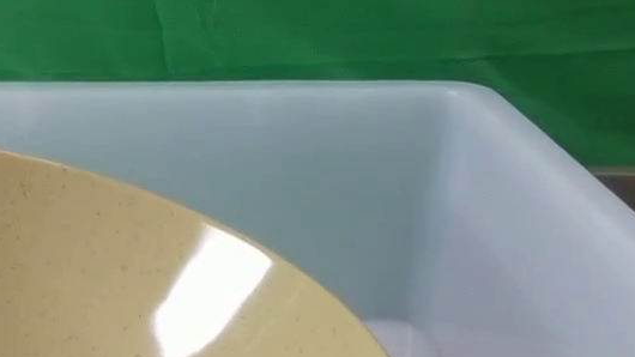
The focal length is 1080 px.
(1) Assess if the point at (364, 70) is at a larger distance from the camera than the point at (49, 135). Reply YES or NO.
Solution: YES.
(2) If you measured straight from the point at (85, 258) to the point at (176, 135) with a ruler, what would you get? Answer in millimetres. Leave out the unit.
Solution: 266
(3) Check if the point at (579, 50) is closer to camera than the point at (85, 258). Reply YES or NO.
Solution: NO.
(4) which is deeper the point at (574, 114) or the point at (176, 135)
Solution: point at (574, 114)
